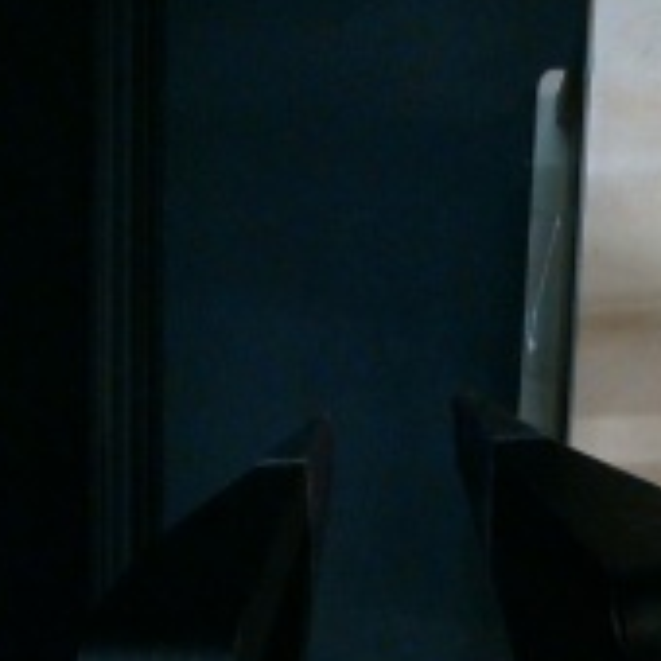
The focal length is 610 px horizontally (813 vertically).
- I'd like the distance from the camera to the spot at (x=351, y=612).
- 10.0 in.
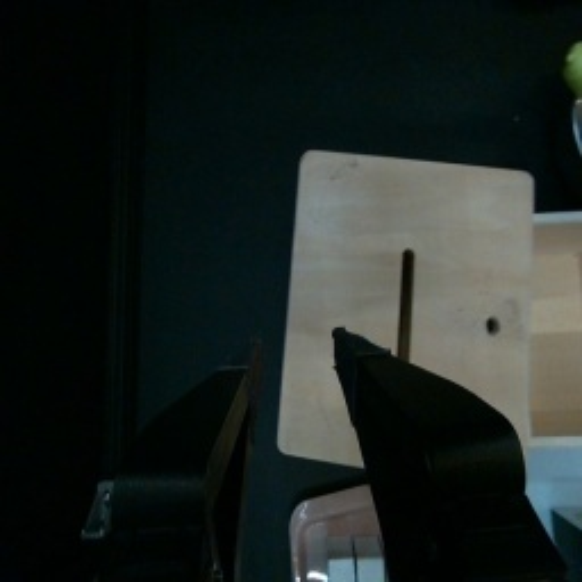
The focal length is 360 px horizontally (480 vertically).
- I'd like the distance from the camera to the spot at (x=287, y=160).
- 13.5 in.
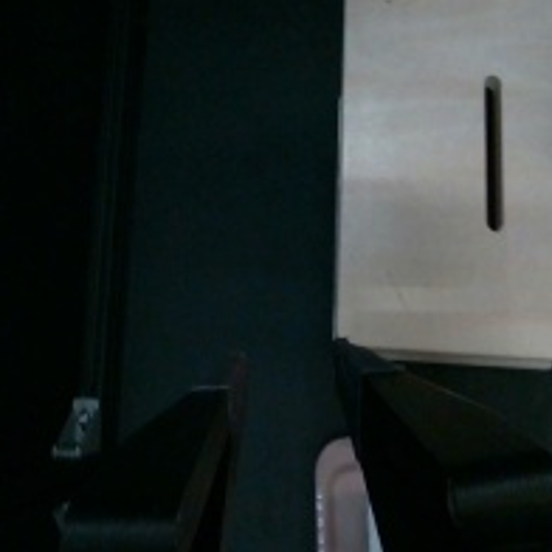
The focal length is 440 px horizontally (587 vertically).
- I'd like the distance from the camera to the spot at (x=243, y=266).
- 13.1 in.
